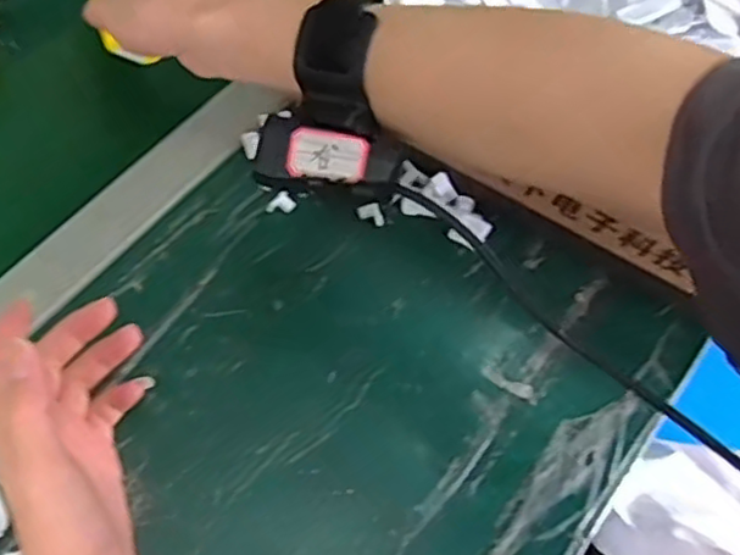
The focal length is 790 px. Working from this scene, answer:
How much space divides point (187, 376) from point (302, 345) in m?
0.070

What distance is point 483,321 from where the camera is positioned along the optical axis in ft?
1.583

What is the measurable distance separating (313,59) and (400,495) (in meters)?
0.222

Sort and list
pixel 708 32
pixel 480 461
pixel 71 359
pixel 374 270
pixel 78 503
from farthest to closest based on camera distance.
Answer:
pixel 708 32, pixel 374 270, pixel 480 461, pixel 71 359, pixel 78 503

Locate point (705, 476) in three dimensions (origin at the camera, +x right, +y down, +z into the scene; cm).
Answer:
(28.3, 17.5, 74.2)

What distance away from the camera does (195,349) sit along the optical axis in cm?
43.1

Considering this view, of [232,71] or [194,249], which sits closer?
[232,71]

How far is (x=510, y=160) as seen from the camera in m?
0.365

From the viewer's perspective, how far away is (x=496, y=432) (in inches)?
17.39

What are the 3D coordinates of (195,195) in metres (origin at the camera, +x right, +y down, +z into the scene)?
(-0.112, -0.051, 0.487)

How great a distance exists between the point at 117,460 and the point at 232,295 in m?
0.125

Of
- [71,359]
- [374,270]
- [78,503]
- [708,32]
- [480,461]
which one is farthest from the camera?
[708,32]

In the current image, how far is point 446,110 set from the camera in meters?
0.364

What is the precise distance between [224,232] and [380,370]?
0.418ft

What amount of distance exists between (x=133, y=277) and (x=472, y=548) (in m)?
0.238

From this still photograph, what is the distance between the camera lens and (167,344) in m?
0.428

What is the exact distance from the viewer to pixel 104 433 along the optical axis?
37.9 centimetres

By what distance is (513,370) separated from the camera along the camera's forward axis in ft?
1.541

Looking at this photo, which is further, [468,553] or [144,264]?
[144,264]

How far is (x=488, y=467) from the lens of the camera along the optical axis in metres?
0.430

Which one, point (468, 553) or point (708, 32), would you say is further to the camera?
point (708, 32)

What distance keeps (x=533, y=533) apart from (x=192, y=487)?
0.577 ft

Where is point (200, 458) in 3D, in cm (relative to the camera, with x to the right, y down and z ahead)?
(-9.0, 9.5, 40.1)
